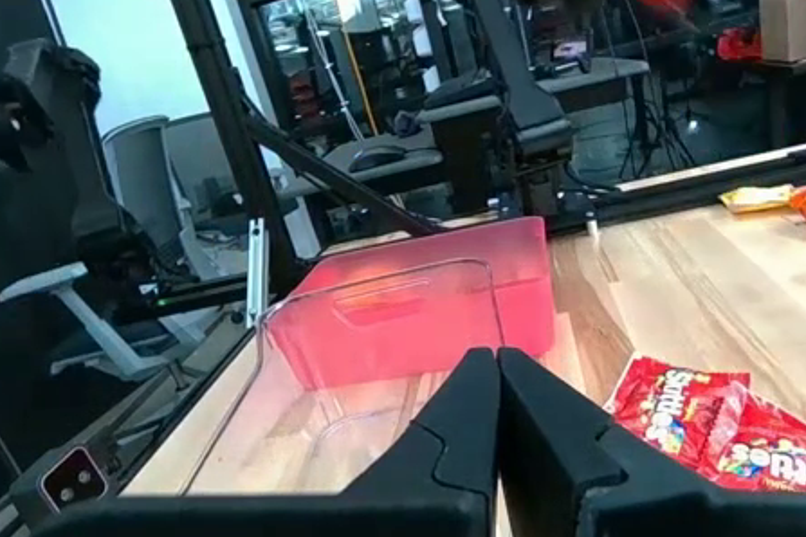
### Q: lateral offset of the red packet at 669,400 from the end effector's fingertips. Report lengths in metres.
0.117 metres to the right.

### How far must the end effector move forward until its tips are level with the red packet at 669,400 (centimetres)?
19.3 centimetres.

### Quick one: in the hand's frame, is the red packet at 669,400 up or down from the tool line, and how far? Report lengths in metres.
0.132 metres down.

